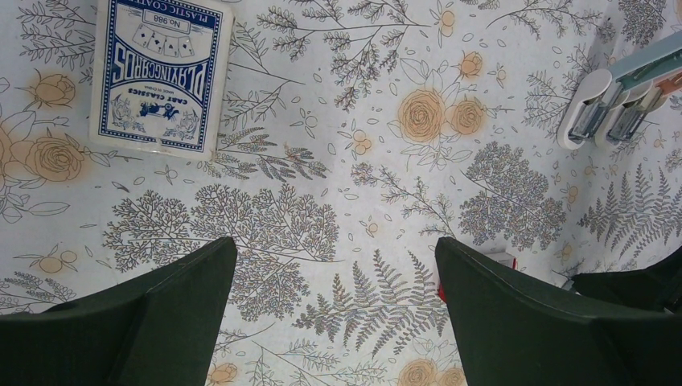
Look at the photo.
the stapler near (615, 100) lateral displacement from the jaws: Right by 9.1 in
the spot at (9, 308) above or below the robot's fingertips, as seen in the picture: Below
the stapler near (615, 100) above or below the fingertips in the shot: Above
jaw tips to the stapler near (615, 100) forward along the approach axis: 6.5 in
